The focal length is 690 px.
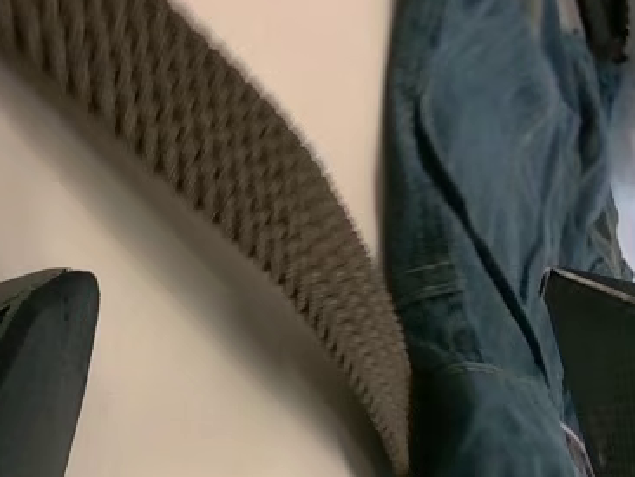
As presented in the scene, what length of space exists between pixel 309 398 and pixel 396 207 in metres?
0.078

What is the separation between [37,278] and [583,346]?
0.239 ft

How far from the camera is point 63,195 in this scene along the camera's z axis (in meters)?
0.115

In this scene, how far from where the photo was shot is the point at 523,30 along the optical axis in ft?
1.045

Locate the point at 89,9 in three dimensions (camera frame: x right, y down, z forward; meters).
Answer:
(-0.035, -0.035, 0.105)

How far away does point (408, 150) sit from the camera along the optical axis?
23.3 centimetres

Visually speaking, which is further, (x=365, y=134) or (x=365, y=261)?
(x=365, y=134)

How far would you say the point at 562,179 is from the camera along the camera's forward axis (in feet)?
1.161

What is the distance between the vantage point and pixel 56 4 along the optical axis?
102mm

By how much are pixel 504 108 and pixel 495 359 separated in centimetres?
12.5

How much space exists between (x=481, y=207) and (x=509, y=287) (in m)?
0.032

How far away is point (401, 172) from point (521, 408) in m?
0.084

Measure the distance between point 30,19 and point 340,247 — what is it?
0.247ft

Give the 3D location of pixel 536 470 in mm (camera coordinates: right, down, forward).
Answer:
(61, 65, 192)

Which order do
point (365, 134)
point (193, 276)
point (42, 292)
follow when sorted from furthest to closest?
point (365, 134) → point (193, 276) → point (42, 292)

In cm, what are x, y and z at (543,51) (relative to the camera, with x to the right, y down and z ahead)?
(11.2, -9.3, 34.8)

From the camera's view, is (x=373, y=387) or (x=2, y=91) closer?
(x=2, y=91)

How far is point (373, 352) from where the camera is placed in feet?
0.530

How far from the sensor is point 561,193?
0.351 metres

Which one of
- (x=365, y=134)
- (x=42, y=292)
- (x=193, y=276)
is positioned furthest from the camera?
(x=365, y=134)

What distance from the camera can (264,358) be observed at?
0.532 feet

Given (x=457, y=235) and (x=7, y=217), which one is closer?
(x=7, y=217)

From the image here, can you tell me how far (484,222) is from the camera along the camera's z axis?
0.257 m
